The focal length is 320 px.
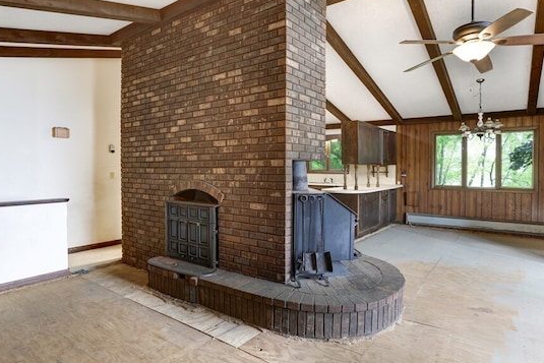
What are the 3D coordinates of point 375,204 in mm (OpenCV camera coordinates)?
(2235, 496, 6763)

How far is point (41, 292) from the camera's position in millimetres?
3692

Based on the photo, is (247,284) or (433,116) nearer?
(247,284)

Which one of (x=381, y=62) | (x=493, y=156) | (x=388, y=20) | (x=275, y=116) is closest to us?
(x=275, y=116)

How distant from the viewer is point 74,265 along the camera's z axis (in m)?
4.58

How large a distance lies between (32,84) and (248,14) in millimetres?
3564

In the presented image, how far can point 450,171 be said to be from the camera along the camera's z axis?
7148mm

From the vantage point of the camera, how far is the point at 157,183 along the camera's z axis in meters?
4.19

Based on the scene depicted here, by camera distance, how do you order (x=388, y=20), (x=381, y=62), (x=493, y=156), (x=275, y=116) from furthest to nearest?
(x=493, y=156)
(x=381, y=62)
(x=388, y=20)
(x=275, y=116)

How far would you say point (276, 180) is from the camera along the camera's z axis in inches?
118

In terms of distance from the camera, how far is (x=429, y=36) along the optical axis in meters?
4.38

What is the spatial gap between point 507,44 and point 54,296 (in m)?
5.34

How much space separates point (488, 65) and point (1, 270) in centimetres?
610

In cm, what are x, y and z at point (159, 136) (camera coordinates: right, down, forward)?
(-144, -58, 413)

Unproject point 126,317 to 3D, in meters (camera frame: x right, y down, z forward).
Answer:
(-1.36, 1.27, 3.07)

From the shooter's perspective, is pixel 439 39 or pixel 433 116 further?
pixel 433 116

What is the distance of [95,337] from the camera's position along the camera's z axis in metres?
2.74

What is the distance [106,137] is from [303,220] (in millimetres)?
4183

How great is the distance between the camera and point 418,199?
7506mm

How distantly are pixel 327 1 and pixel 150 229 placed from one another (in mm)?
3724

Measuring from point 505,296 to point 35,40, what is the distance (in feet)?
21.1

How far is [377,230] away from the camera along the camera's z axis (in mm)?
6869
